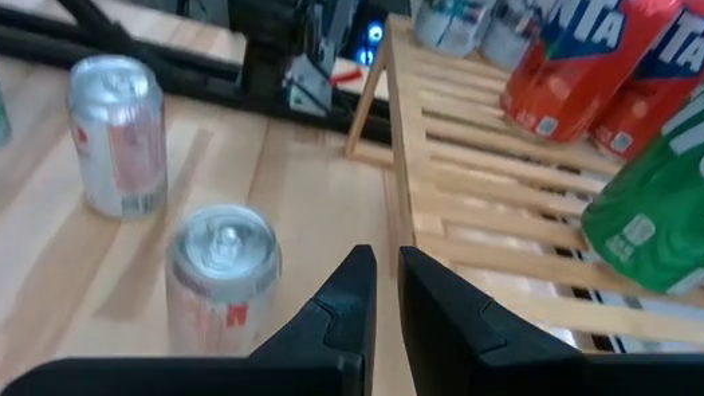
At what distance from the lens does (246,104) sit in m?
0.511

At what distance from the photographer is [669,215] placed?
198 millimetres

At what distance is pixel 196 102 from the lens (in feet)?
1.661

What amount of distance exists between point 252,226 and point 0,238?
22.6cm

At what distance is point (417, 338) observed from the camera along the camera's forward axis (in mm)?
86

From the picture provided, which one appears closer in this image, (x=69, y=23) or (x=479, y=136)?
(x=479, y=136)

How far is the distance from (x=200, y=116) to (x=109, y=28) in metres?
0.125

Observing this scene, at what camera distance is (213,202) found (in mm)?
413

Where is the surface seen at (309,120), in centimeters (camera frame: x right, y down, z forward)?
(-5.1, -9.4, 52.6)

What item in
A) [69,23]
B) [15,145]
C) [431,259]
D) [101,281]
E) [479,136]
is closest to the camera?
[431,259]

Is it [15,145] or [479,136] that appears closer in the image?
[479,136]

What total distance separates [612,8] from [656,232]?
13.0 cm

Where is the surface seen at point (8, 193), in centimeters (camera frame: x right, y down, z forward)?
(-28.4, -0.3, 35.9)

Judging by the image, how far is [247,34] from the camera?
460 millimetres

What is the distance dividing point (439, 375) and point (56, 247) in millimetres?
360

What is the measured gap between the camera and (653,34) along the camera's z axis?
25.2 centimetres

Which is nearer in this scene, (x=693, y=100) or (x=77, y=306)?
(x=693, y=100)

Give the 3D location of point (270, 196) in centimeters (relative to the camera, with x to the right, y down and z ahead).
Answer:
(-8.1, -0.2, 43.6)

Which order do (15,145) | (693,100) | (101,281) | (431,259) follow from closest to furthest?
(431,259)
(693,100)
(101,281)
(15,145)

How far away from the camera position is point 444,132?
0.291 m

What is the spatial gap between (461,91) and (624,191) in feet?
0.489

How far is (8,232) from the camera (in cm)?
33.6

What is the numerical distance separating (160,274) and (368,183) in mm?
236
